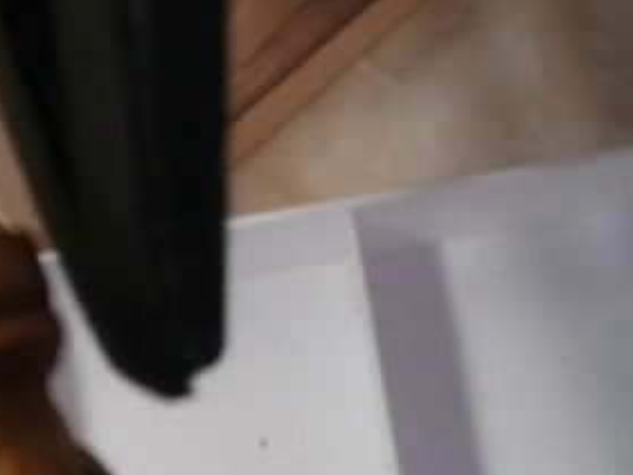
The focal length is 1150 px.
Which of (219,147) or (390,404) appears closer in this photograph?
(219,147)

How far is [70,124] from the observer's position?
8.5 cm

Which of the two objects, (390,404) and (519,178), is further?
(390,404)

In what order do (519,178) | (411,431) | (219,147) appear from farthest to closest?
(411,431), (519,178), (219,147)

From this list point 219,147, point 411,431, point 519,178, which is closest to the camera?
point 219,147

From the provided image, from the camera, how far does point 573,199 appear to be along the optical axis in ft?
0.745

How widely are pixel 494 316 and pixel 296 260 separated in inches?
1.66

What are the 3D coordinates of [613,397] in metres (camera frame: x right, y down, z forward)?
(0.060, 0.032, 0.230)

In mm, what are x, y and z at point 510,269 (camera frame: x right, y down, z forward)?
(40, 6, 237)

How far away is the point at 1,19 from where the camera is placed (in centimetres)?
9.7

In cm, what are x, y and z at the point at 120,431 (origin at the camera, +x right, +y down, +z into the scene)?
(-4.1, 4.0, 23.5)

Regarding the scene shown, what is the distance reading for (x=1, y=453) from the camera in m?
0.069

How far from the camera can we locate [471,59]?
0.251m

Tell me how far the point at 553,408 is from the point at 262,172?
0.258 ft

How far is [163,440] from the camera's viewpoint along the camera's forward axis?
0.234 metres

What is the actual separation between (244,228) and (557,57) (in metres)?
0.086

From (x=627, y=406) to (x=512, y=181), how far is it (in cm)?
5.6

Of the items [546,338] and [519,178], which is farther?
[546,338]

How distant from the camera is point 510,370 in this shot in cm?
23.3

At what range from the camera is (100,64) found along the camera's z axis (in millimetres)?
76

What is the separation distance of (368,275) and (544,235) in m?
0.038

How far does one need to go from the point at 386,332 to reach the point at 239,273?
0.032 meters

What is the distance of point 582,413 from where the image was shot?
230 mm
